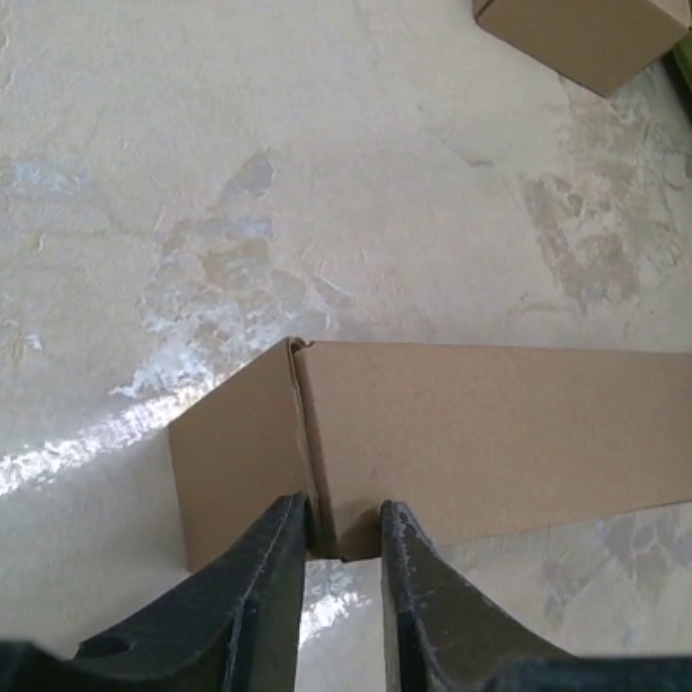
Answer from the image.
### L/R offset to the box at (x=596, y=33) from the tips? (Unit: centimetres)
right 13.3 centimetres

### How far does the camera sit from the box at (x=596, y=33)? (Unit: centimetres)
37.5 centimetres

